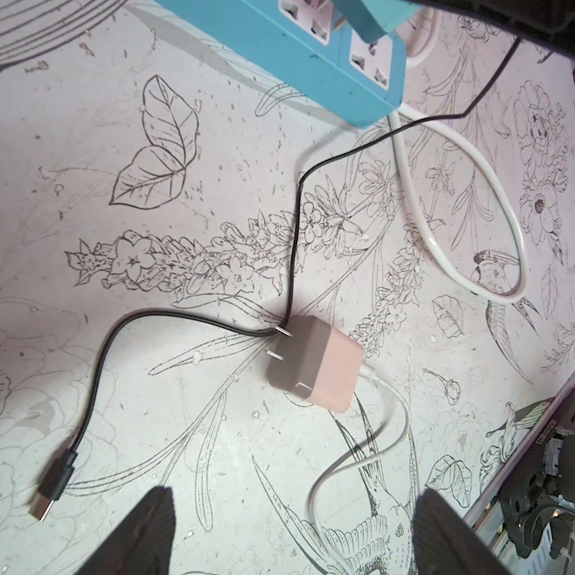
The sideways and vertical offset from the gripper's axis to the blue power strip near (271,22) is 1 cm left and 12 cm up.
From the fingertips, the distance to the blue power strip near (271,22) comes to 20 cm.
